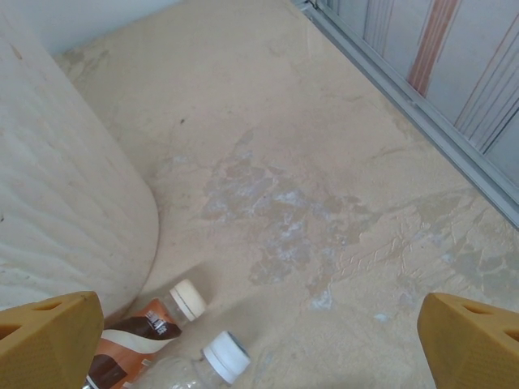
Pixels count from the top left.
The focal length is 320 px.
Should the end effector go left or right so it's aligned with the brown-labelled bottle at (142, 336)?
Answer:
left
how far ahead along the gripper direction is the brown-labelled bottle at (142, 336)
Use mm.
Answer:
94 millimetres
In the eye-in-hand camera, how far vertically is the brown-labelled bottle at (142, 336) from the gripper's approach line, in mm?
Answer:
down: 131 millimetres
